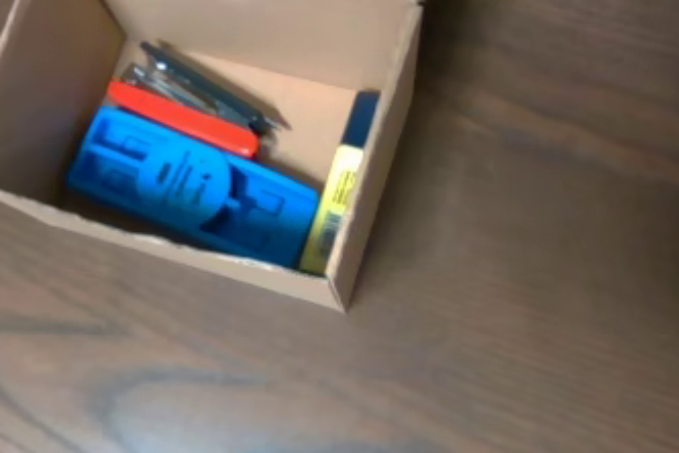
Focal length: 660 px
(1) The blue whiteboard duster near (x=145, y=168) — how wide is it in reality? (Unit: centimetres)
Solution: Close to 5.2 centimetres.
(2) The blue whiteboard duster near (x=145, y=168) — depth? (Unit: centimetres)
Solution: It's roughly 37.5 centimetres from the lens.
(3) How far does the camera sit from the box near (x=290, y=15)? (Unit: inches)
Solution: 13.3 inches or so.
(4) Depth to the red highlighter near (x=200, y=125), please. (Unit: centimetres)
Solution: 37.9 centimetres from the camera.
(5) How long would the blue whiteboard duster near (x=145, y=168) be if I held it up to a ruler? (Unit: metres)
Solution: Around 0.141 metres, longest side.
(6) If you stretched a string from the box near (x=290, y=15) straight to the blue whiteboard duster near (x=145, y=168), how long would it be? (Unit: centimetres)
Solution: Somewhere around 11.5 centimetres.
